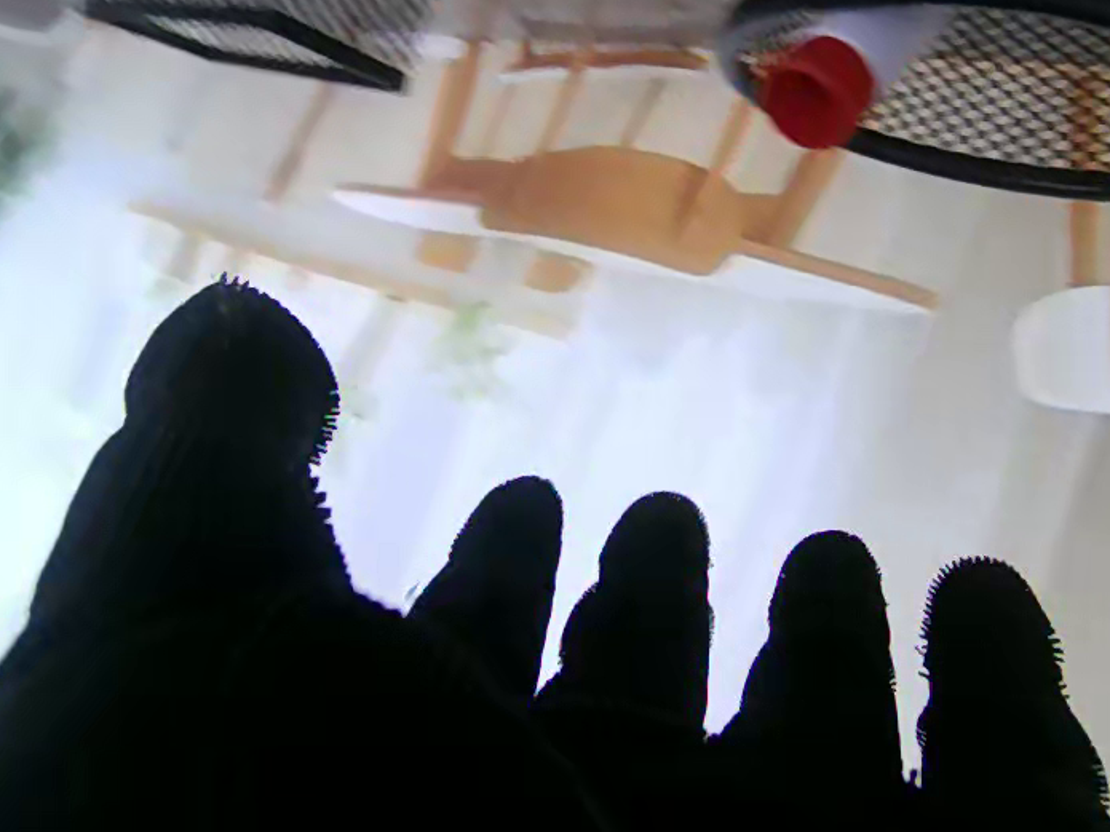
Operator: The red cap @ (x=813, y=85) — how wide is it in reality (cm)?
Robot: roughly 1.4 cm
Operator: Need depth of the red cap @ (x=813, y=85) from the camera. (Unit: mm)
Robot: roughly 115 mm
